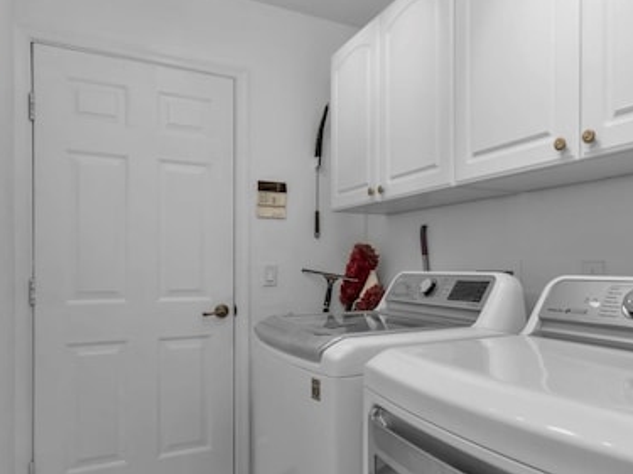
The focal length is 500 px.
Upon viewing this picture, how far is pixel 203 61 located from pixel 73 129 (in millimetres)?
684

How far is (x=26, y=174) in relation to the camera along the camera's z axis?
7.31ft

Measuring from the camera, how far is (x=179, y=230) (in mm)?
2480

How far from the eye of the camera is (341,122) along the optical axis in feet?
7.55

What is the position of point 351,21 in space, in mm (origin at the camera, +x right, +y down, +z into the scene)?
(207, -1199, 2884)

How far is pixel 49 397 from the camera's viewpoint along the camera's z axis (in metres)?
2.21

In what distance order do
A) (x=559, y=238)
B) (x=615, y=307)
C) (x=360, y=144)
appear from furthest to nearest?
(x=360, y=144) → (x=559, y=238) → (x=615, y=307)

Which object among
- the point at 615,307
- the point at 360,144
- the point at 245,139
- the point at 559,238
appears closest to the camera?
the point at 615,307

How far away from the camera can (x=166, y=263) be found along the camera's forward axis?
8.02 feet

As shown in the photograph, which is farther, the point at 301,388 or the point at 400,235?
the point at 400,235

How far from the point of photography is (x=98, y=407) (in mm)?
2288

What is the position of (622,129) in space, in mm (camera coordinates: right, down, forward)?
(683, -240, 1090)

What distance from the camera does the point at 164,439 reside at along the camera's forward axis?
2.38 meters

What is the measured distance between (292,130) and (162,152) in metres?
0.69

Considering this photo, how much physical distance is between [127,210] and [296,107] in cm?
103

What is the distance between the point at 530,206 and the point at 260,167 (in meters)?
1.42

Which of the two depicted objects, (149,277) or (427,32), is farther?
(149,277)

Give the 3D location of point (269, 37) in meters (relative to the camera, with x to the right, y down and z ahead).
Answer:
(-0.24, -1.03, 2.73)

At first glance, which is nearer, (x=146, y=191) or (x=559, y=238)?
(x=559, y=238)

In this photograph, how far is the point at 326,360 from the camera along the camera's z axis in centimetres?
114

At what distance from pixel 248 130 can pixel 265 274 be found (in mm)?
739

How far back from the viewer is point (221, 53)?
8.60 feet

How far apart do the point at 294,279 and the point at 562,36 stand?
5.82ft
